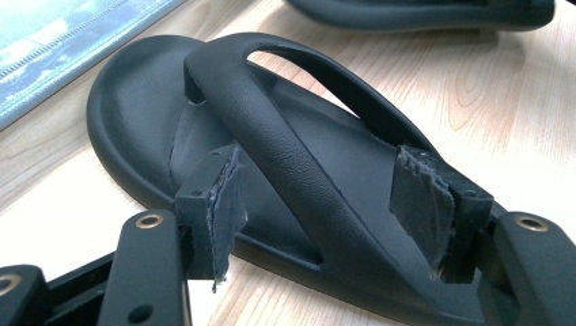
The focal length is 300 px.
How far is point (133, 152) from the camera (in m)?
0.159
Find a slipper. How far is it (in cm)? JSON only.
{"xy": [516, 15], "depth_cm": 26.4}
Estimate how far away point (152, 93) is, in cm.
17.9
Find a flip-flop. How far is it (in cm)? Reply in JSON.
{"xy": [238, 116], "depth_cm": 13.5}
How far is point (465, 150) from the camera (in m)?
0.230
